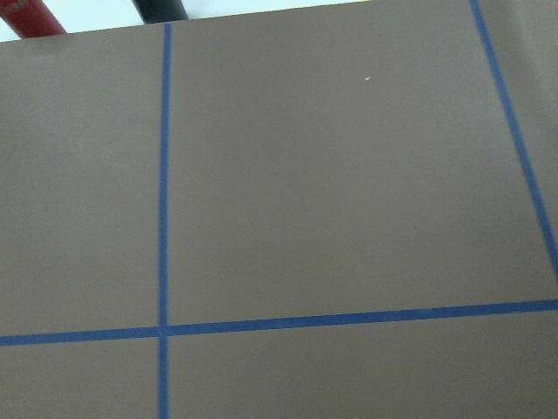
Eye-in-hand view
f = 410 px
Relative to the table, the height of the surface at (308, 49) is 0.0 cm.
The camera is 41.8 cm above the table.
